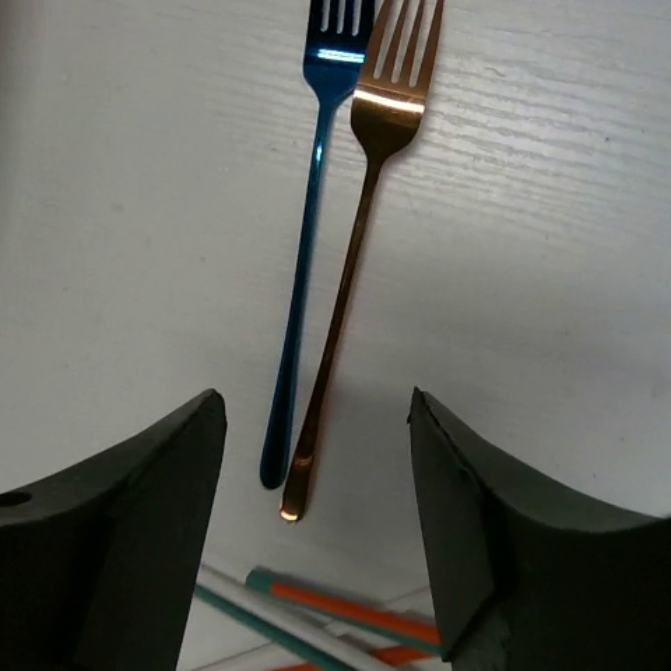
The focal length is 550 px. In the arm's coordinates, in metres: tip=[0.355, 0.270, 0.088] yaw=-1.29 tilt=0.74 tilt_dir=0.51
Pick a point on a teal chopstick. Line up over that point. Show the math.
Teal chopstick: at (288, 642)
Where the gripper would land: (360, 356)
Error right in the image ≈ -0.030 m
Error up in the image ≈ -0.132 m
Image right, in the arm's axes = (cos(yaw), sin(yaw)) = (cos(-1.29), sin(-1.29)) = (0.277, -0.961)
Image up, in the arm's axes = (-sin(yaw), cos(yaw)) = (0.961, 0.277)
Move = error right × image right + error up × image up = -0.030 × (0.277, -0.961) + (-0.132) × (0.961, 0.277) = (-0.135, -0.008) m
Goal = tip + move = (0.355, 0.270) + (-0.135, -0.008) = (0.220, 0.262) m
Distance to move = √((-0.135)² + (-0.008)²) = 0.135 m
Lined up before moving (within 0.02 m)? 0.135 ≥ 0.02, so no
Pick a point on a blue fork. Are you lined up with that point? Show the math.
Blue fork: at (334, 42)
Where the gripper would land: (360, 356)
Error right in the image ≈ -0.009 m
Error up in the image ≈ 0.114 m
Image right, in the arm's axes = (cos(yaw), sin(yaw)) = (cos(-1.29), sin(-1.29)) = (0.277, -0.961)
Image up, in the arm's axes = (-sin(yaw), cos(yaw)) = (0.961, 0.277)
Move = error right × image right + error up × image up = -0.009 × (0.277, -0.961) + 0.114 × (0.961, 0.277) = (0.107, 0.040) m
Goal = tip + move = (0.355, 0.270) + (0.107, 0.040) = (0.462, 0.310) m
Distance to move = √(0.107² + 0.040²) = 0.114 m
Lined up (within 0.02 m)? 0.114 ≥ 0.02, so no
